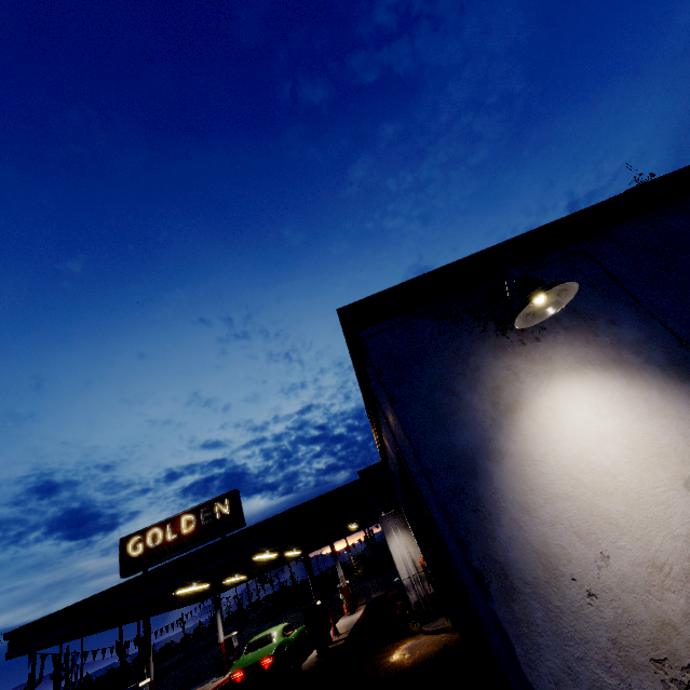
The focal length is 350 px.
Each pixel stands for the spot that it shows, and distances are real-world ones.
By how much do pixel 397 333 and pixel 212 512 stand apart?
50.7 ft

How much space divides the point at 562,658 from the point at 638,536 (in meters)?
0.83

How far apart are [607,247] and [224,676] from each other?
2438 cm

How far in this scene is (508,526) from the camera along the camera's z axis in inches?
86.9

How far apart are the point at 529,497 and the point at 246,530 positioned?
41.7 ft

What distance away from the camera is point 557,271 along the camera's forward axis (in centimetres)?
308

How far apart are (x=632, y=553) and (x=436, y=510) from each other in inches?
45.5

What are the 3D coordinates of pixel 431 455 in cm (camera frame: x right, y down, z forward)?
(63, 80, 249)

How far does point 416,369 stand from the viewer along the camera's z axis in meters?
2.83

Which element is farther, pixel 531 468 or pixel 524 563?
pixel 531 468

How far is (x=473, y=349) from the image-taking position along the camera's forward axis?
2840 millimetres

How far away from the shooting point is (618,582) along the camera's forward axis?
6.53 feet

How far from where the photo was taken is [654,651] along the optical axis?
6.02ft

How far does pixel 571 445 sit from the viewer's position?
2379mm

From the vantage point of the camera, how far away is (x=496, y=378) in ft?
8.83

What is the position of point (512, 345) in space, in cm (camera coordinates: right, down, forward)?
(137, 0, 281)

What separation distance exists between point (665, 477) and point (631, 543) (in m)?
0.50

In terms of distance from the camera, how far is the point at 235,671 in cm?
1237

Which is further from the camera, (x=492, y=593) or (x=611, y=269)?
(x=611, y=269)

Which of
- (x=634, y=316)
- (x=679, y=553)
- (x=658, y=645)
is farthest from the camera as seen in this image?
(x=634, y=316)

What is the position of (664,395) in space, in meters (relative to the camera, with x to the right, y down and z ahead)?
(2.28, 0.36, 2.44)

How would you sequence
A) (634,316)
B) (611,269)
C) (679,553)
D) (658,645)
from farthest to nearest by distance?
(611,269)
(634,316)
(679,553)
(658,645)

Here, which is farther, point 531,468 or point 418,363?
point 418,363
